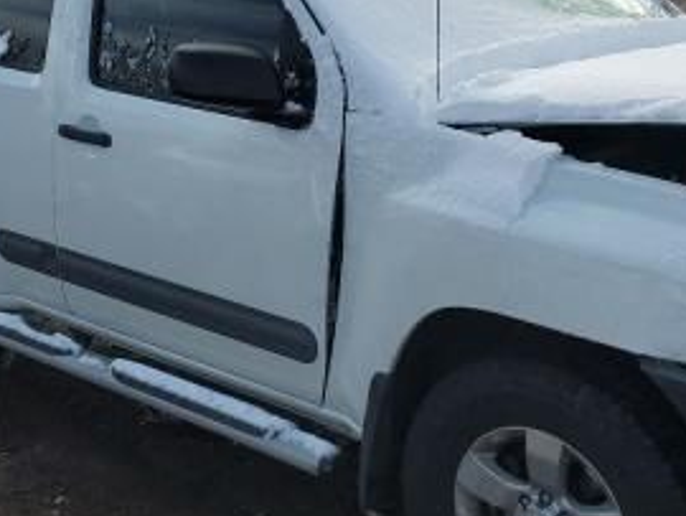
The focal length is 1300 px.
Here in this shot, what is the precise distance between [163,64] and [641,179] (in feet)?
5.12

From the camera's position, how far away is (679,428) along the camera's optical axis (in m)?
2.79

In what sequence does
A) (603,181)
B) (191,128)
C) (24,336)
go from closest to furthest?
(603,181) < (191,128) < (24,336)

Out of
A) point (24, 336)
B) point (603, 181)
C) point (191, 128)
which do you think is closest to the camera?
point (603, 181)

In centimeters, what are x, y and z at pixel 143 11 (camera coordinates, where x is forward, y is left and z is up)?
(382, 58, 72)

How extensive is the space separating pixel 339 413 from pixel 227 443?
4.15 feet

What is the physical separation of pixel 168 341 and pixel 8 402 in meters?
1.43

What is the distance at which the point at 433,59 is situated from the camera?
3288 millimetres

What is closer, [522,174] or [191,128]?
[522,174]

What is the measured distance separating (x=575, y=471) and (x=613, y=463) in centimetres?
20

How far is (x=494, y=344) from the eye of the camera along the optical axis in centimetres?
310

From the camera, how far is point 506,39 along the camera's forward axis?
3.50 metres

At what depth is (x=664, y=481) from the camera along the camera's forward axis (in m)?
2.74

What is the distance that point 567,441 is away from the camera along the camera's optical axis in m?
2.88

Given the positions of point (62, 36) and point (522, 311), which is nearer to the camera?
point (522, 311)

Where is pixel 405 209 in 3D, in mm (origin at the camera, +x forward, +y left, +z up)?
(3107, -150, 116)

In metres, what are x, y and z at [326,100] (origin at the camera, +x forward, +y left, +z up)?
(3.27, 0.04, 0.40)

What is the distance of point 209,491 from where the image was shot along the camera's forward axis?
426 cm

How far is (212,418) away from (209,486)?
730 millimetres

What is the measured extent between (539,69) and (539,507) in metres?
1.13

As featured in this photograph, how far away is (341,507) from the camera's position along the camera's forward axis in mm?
4144

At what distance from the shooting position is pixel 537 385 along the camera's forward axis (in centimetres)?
290
